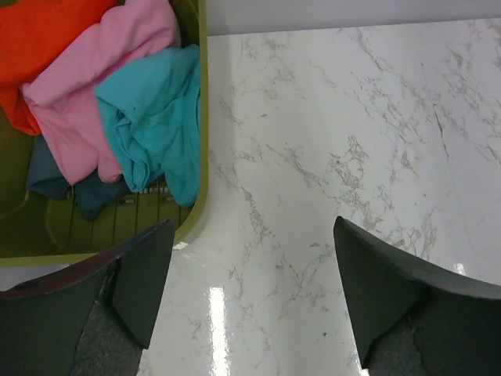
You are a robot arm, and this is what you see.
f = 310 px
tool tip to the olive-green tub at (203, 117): 21 centimeters.
